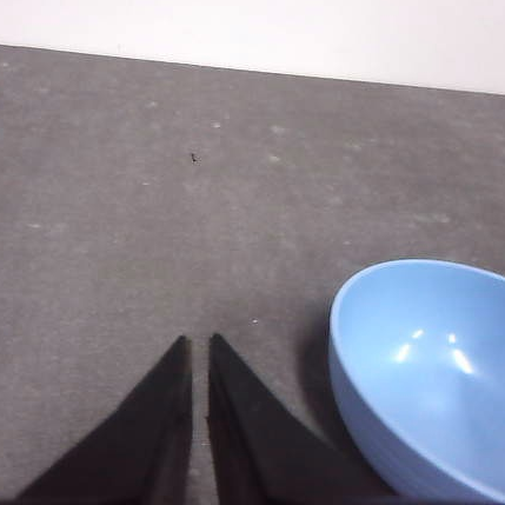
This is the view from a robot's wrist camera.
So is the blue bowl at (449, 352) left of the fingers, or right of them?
The blue bowl at (449, 352) is positioned to the gripper's right.
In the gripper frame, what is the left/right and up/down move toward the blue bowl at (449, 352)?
To center the blue bowl at (449, 352) on the tool axis, the gripper moves 0.135 m right and 0.098 m down.
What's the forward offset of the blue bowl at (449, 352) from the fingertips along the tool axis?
The approach depth from the fingertips to the blue bowl at (449, 352) is about 0.145 m.
